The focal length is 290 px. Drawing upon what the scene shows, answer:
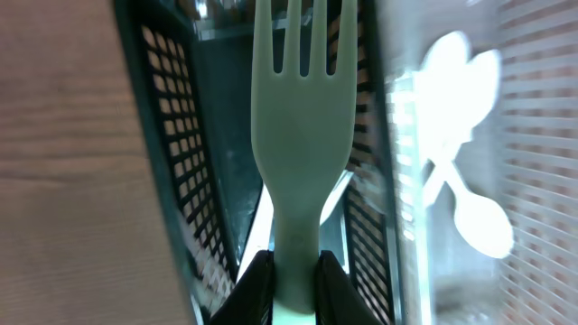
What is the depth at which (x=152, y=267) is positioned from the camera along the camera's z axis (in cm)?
25.3

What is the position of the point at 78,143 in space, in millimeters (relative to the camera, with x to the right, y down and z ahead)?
(-169, -16, 230)

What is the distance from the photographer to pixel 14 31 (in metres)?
0.21

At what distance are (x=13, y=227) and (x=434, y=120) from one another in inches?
14.07

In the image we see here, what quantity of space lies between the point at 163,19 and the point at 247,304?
171mm

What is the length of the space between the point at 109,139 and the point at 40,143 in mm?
53

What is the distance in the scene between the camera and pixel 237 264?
0.845 ft

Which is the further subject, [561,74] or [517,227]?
[517,227]

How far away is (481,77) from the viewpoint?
24.2cm

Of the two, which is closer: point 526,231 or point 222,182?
point 222,182

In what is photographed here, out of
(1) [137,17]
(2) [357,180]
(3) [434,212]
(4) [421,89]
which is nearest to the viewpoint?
(1) [137,17]

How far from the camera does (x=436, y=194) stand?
25.6 centimetres

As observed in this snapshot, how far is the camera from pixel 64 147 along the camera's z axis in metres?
0.23

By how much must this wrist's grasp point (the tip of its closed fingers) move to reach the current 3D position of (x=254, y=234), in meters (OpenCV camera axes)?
(-0.029, 0.024, 0.145)

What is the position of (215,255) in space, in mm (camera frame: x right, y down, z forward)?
(-55, 67, 212)

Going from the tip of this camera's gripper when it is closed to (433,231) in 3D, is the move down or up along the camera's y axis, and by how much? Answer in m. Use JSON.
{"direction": "down", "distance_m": 0.028}

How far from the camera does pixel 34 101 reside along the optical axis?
22.2 cm

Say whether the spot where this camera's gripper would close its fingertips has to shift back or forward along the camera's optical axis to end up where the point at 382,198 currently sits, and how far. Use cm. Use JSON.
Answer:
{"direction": "forward", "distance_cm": 8.0}

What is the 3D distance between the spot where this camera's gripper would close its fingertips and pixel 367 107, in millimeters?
114

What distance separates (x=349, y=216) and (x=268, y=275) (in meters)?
0.17

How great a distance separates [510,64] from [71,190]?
38.0 cm

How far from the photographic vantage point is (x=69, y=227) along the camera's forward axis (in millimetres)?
241

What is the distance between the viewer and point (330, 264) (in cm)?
8.0

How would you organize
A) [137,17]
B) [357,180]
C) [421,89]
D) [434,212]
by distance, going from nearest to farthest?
1. [137,17]
2. [357,180]
3. [421,89]
4. [434,212]

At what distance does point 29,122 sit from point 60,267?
0.402 feet

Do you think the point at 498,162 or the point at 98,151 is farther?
the point at 498,162

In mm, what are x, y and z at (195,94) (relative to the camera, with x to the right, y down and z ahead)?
(-73, -52, 222)
